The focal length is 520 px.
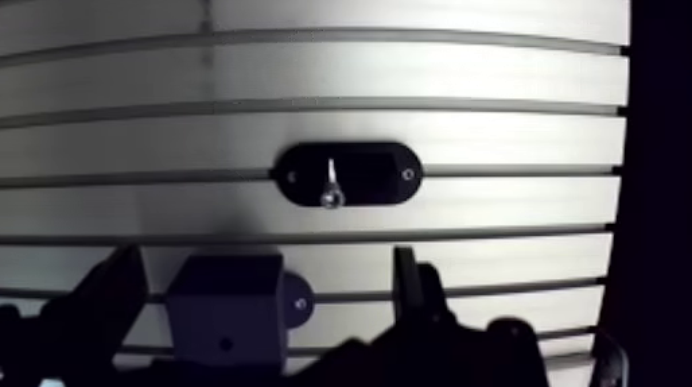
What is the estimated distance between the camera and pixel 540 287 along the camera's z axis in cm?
41.5

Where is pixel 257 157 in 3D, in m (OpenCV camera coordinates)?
(-0.063, -0.026, 0.369)

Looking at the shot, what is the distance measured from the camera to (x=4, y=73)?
33.9cm

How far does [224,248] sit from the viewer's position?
0.385 metres

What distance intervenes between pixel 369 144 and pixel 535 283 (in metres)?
0.190

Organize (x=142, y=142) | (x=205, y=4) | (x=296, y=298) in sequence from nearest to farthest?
(x=205, y=4), (x=142, y=142), (x=296, y=298)

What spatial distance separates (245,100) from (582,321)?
343 millimetres

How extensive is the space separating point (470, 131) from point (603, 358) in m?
0.264

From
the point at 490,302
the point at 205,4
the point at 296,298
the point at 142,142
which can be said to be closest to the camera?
the point at 205,4

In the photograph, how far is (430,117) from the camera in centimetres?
36.9

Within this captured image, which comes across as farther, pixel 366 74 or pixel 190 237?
pixel 190 237

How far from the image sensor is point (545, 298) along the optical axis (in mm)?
413

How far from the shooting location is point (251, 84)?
0.355 metres

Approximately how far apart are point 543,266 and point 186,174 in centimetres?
29.4

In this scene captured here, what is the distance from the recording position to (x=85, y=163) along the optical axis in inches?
14.24

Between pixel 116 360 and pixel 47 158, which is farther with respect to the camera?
pixel 116 360

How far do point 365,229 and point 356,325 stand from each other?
0.082m

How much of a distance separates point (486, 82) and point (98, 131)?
291 mm

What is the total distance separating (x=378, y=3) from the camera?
0.346 metres

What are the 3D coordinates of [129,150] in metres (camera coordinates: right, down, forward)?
(-0.161, -0.032, 0.362)

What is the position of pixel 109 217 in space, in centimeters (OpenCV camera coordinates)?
(-18.5, 1.8, 37.3)

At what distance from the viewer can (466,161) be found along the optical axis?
1.240 feet

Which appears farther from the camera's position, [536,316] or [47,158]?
[536,316]
